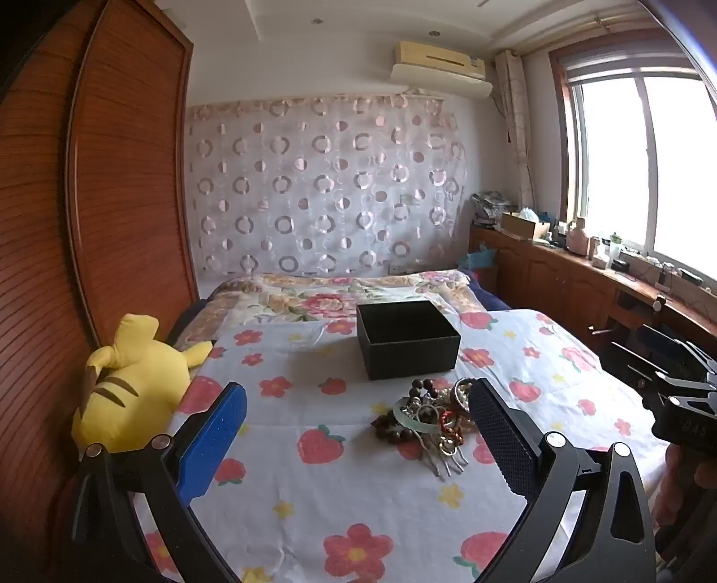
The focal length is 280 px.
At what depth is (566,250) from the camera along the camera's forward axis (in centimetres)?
144.2

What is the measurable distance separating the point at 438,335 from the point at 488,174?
231.6 centimetres

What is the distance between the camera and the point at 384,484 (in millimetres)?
216

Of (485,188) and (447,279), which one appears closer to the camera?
(447,279)

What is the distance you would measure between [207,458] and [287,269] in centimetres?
220.6

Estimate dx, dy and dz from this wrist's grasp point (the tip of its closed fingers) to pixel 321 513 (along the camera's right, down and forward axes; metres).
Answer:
(-0.031, 0.144, 0.056)

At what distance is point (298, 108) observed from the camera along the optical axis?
5.548ft

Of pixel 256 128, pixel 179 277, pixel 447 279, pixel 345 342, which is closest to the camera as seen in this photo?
pixel 345 342

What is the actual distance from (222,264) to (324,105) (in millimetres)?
1528

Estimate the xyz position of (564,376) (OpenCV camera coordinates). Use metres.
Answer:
(0.321, 0.110, 0.330)

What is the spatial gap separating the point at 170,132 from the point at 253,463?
131.2 centimetres

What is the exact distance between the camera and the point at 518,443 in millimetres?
65

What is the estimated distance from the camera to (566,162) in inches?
55.13

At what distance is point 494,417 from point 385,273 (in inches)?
89.37

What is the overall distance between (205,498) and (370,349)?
0.839 ft

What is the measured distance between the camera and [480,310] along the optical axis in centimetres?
116.1

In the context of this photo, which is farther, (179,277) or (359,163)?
(359,163)

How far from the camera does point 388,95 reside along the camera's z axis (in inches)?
68.08

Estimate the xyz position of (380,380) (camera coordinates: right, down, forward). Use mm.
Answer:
(30, 101, 359)

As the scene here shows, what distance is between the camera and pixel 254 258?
2104mm

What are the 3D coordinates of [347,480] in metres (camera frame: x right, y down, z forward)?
(-0.010, 0.164, 0.220)

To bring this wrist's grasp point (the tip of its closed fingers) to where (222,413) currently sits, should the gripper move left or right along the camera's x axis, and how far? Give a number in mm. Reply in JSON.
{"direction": "left", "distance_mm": 49}

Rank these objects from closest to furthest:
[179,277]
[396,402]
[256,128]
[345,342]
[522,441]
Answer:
[522,441] → [396,402] → [345,342] → [179,277] → [256,128]

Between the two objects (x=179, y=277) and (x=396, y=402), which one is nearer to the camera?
(x=396, y=402)

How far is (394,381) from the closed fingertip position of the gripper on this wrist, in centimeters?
24.2

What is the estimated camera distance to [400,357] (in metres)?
0.35

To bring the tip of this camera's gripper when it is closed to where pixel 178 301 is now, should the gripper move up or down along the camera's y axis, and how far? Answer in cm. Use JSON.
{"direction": "up", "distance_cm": 5.4}
